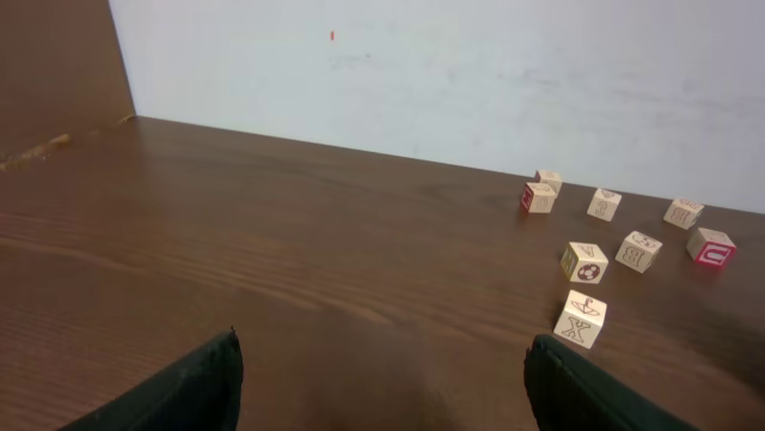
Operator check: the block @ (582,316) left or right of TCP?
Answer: right
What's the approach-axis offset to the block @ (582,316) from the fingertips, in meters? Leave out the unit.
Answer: 0.170
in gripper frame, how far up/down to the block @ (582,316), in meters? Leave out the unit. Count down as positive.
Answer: 0.134
